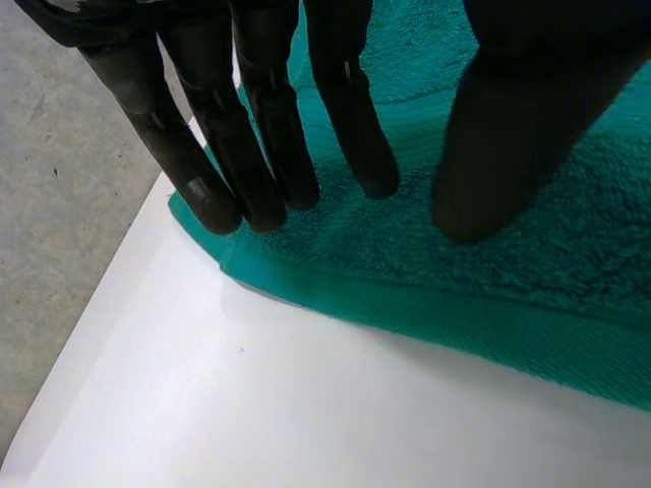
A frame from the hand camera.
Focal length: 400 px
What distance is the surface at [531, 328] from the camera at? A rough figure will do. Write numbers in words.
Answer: One hundred seven millimetres.
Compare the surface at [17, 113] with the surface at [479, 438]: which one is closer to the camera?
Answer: The surface at [479, 438].
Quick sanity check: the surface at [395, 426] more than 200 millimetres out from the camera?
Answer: No.
